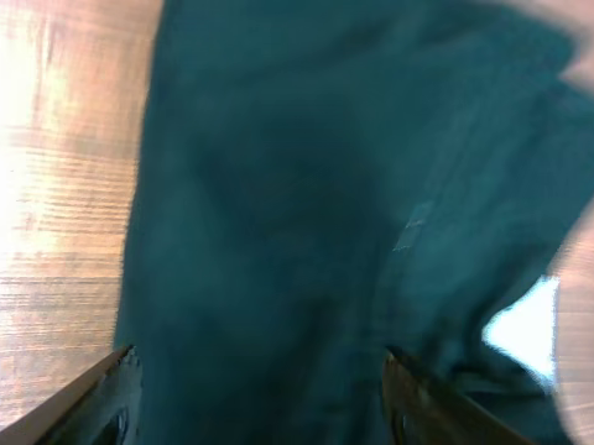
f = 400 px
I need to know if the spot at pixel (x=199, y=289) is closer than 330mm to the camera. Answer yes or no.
Yes.
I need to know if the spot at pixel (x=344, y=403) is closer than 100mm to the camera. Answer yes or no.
No.
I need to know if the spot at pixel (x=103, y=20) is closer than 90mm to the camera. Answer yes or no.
No.
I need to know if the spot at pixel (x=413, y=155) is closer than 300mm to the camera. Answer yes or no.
Yes.
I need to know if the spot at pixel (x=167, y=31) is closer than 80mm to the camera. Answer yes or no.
No.
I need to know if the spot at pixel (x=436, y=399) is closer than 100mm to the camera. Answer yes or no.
Yes.
